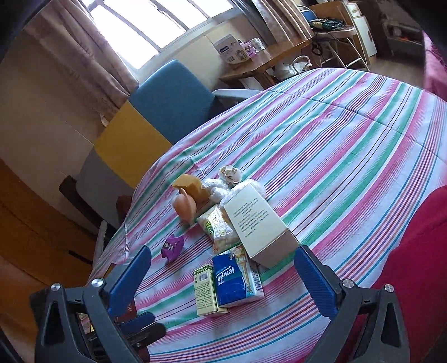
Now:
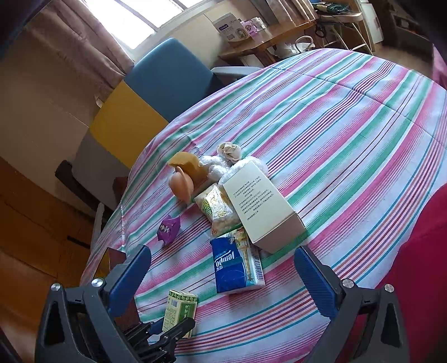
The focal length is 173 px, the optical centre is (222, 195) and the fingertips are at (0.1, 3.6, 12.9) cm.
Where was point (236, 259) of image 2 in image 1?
[236, 273]
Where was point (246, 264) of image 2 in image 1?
[246, 277]
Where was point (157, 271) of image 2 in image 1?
[160, 287]
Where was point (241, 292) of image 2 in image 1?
[241, 304]
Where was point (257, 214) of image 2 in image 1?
[254, 232]
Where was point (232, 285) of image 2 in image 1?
[232, 297]
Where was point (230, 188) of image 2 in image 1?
[230, 209]
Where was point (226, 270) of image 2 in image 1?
[226, 284]
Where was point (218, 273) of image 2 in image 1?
[220, 287]
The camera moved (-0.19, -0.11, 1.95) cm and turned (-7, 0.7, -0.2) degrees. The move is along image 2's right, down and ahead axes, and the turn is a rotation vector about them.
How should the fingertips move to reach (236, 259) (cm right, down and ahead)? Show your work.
In image 1: (236, 273)
Lens distortion: too large to triangulate
Estimated depth ≈ 18.3 cm
Right of the camera ≈ 1.6 cm
Down from the camera ≈ 7.2 cm
Offset = (right, down, depth) - fingertips = (1.6, 7.2, 18.3) - (0.1, 3.6, 12.9) = (1.5, 3.6, 5.4) cm
Would the fingertips close on that exact spot? no
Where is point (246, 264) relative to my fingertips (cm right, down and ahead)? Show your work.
In image 1: (246, 277)
Lens distortion: too large to triangulate
Estimated depth ≈ 17.4 cm
Right of the camera ≈ 2.6 cm
Down from the camera ≈ 7.5 cm
Offset = (right, down, depth) - fingertips = (2.6, 7.5, 17.4) - (0.1, 3.6, 12.9) = (2.5, 3.9, 4.5) cm
Would the fingertips close on that exact spot? no
